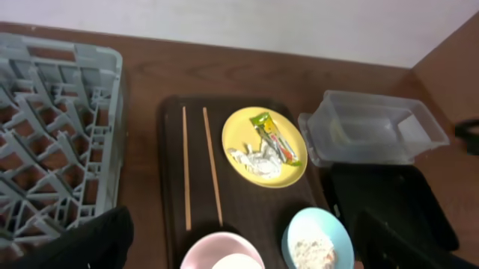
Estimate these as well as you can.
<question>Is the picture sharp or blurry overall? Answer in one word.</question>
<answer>Blurry</answer>
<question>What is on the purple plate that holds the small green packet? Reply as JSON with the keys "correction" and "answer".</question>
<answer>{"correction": "The plate holding the green packet is yellow, not purple.", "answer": "a green packet and some white pieces"}</answer>
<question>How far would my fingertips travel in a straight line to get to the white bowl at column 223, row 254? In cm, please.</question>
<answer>~30.0 cm</answer>
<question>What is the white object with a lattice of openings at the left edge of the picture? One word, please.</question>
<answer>Rack</answer>
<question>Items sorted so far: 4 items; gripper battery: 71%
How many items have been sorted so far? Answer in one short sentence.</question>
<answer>So far, 4 items have been sorted.</answer>
